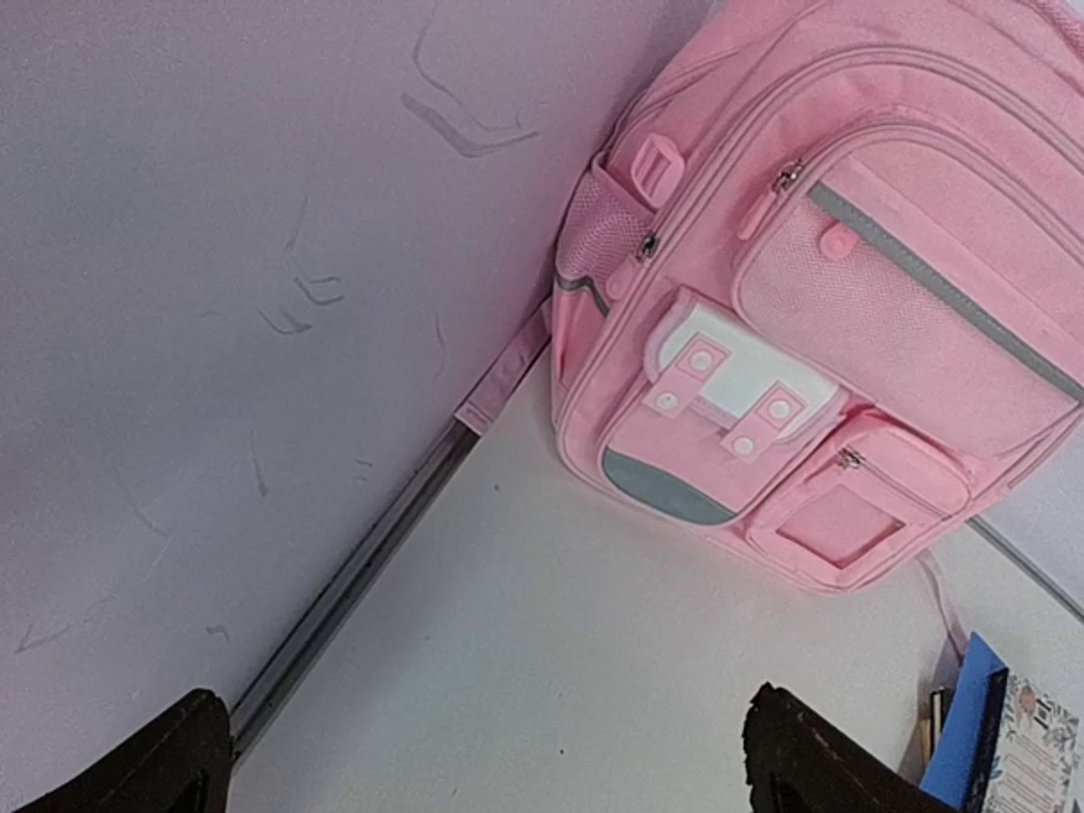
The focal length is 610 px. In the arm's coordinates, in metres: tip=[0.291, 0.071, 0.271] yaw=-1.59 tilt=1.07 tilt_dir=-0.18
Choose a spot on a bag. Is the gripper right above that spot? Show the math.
Bag: at (819, 264)
Going straight down, the gripper lands at: (369, 766)
Gap right in the image ≈ 0.157 m
Gap up in the image ≈ 0.187 m
Image right, in the arm's axes = (cos(yaw), sin(yaw)) = (cos(-1.59), sin(-1.59)) = (-0.019, -1.000)
Image up, in the arm's axes = (-sin(yaw), cos(yaw)) = (1.000, -0.019)
Move = gap right · image right + gap up · image up = 0.157 · (-0.019, -1.000) + 0.187 · (1.000, -0.019) = (0.184, -0.161) m
Goal = tip + move = (0.291, 0.071) + (0.184, -0.161) = (0.475, -0.090) m
Length of the move = √(0.184² + (-0.161)²) = 0.244 m
Lined up (within 0.02 m)? 0.244 ≥ 0.02, so no
